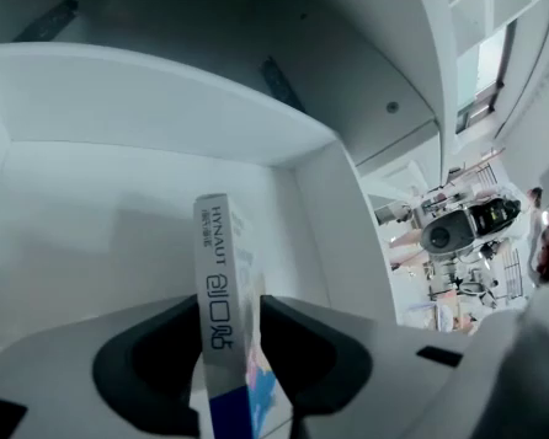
Question: Compute the depth of the box at x=223, y=311 in camera coordinates. Spell it out.
Answer: Seventy-nine millimetres

Question: What is the distance between the camera and the spot at pixel x=245, y=137? Spell it out.
Answer: One hundred sixty-seven millimetres

Question: I wonder if the spot at pixel x=193, y=43 is further away from the camera than the spot at pixel x=65, y=258. True or false?
Answer: True

Question: Calculate the distance from the spot at pixel x=65, y=258 to the box at x=223, y=311. Spell it out.
Answer: One hundred eight millimetres

Question: what depth is the spot at pixel x=261, y=218 at
Spell it out.
Answer: One hundred ninety-nine millimetres

Question: What's the distance from my viewpoint to the spot at pixel x=363, y=221? Spell it out.
Answer: Two hundred millimetres

